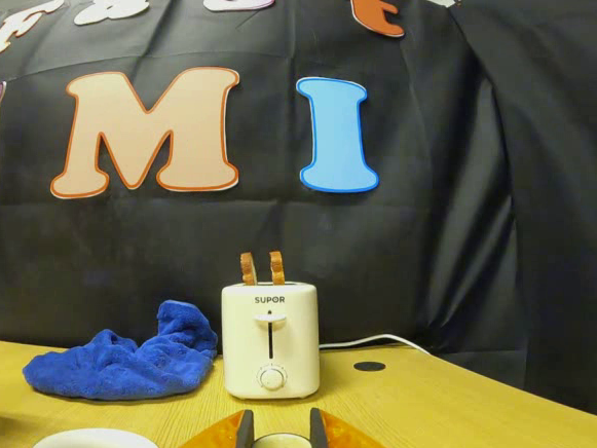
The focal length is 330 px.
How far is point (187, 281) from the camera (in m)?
0.63
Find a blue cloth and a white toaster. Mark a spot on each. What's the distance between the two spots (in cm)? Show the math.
Blue cloth: at (108, 369), depth ≈ 40.7 cm
White toaster: at (268, 310), depth ≈ 41.2 cm
Gap across the image ≈ 25.6 cm
Depth gap = 41.2 - 40.7 = 0.5 cm
Total distance = sqrt(gap across the image^2 + depth gap^2) = sqrt(25.6^2 + 0.5^2) = 25.6 cm
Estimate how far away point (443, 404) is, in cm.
35.7
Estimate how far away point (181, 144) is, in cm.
58.9
